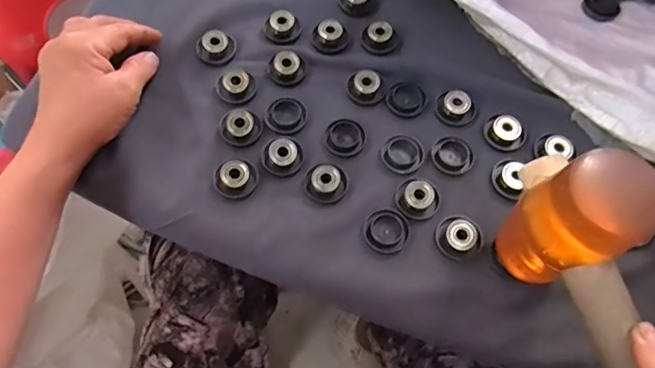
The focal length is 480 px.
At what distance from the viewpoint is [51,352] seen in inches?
22.48

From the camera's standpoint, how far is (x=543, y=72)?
404 millimetres

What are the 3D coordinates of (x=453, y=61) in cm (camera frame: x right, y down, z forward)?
(11.1, -10.8, 42.6)

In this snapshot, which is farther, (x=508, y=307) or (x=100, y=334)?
(x=100, y=334)

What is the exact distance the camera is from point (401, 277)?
13.66 inches

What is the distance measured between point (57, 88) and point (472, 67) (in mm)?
331

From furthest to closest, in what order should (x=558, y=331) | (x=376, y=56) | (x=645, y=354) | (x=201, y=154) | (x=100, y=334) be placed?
(x=100, y=334) > (x=376, y=56) > (x=201, y=154) > (x=558, y=331) > (x=645, y=354)

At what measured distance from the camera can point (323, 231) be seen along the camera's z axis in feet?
1.19

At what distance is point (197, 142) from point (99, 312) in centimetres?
34.9

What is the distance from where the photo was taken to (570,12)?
457mm

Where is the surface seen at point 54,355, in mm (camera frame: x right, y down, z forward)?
(-325, 204, 577)

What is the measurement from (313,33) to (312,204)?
0.17 m

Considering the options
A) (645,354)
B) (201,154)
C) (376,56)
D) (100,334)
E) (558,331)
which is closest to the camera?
(645,354)

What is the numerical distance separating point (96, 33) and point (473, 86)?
303 millimetres

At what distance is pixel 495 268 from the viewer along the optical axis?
348 millimetres

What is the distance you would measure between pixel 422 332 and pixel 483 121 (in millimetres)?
180

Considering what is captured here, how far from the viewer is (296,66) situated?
414 millimetres

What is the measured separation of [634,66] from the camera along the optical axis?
0.39 m

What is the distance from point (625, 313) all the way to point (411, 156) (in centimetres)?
18.1

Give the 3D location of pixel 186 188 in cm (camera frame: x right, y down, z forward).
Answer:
(-10.7, 0.3, 36.7)

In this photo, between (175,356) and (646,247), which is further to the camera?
(175,356)

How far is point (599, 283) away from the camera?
26.9 centimetres

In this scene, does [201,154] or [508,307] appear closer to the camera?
[508,307]
